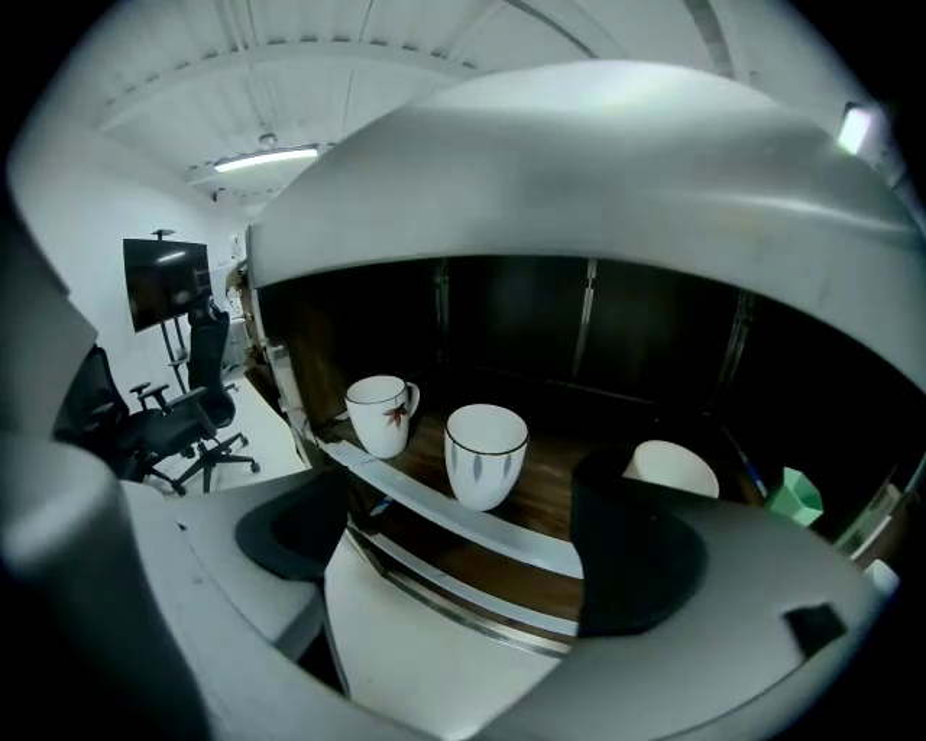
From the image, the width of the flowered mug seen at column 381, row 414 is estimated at 8.0 cm.
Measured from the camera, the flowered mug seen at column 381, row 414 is 23.8 cm away.
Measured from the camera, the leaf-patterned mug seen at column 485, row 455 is 16.8 cm away.
